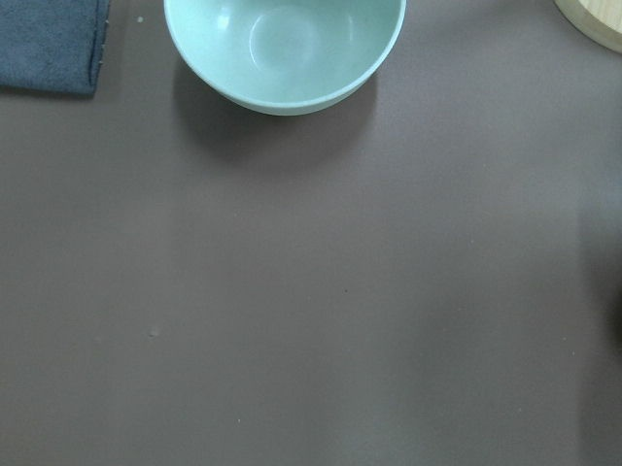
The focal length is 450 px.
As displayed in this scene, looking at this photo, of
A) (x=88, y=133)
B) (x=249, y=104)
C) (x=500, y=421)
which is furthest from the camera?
(x=88, y=133)

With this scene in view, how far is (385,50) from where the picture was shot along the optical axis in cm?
24.5

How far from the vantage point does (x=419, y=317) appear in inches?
11.27

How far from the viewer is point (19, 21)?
0.973 ft

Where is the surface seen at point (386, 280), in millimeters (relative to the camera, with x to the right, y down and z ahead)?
(48, 31, 289)

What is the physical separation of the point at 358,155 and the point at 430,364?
142 millimetres

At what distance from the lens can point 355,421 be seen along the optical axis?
27.9cm

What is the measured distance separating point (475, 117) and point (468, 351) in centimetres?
15.3

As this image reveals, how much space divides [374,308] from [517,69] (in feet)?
0.617

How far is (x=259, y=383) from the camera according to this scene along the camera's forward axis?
28.2cm

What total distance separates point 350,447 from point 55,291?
0.692ft

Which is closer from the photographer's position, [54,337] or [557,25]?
[54,337]

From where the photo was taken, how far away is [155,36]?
308 mm

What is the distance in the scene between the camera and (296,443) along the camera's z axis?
0.278 meters

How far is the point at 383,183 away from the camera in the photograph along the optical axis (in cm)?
29.6

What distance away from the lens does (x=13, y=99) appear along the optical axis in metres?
0.303

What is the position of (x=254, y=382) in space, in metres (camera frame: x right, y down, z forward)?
(-0.036, 0.095, 0.282)

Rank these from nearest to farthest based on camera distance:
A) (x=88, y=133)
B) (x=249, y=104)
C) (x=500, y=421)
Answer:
(x=249, y=104) → (x=500, y=421) → (x=88, y=133)

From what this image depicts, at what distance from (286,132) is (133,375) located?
184 mm

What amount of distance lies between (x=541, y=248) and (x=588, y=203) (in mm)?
44

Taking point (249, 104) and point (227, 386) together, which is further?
point (227, 386)

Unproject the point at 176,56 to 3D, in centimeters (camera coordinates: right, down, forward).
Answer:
(-9.2, -11.9, 30.6)
